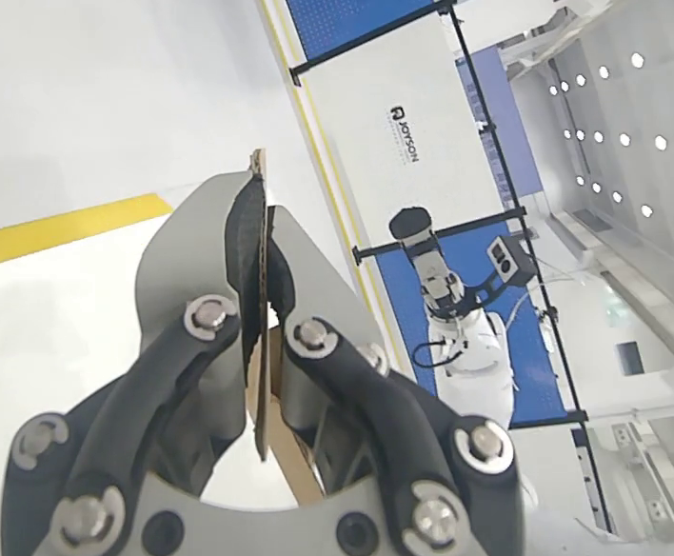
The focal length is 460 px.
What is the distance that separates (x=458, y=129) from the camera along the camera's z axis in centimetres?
301.6

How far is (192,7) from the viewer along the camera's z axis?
1.98 meters

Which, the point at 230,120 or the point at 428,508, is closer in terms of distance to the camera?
the point at 428,508

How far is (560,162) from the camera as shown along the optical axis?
258.74 inches

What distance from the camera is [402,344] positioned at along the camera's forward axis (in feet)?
11.82

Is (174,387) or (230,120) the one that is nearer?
(174,387)

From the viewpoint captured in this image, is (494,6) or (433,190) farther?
(494,6)

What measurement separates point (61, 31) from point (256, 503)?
1.37 m

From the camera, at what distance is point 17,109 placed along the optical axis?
3.285ft

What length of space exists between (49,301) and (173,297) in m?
0.35

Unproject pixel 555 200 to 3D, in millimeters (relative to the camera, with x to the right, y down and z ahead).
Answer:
(3037, -1094, 6704)

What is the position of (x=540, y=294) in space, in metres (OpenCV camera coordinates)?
(1.346, 0.100, 3.281)

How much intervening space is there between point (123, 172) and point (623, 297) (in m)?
6.14

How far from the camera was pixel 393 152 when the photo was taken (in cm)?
319.0

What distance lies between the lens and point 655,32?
4933 millimetres

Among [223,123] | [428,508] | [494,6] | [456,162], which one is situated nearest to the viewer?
[428,508]

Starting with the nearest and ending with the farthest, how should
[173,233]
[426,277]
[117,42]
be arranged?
1. [173,233]
2. [426,277]
3. [117,42]

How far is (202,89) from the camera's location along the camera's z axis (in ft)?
6.27

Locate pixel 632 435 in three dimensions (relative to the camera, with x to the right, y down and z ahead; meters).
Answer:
(3.133, 1.659, 5.446)

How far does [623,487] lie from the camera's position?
5492mm

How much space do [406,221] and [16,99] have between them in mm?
1038

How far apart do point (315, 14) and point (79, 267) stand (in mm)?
3230

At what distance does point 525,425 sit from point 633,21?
4711 millimetres
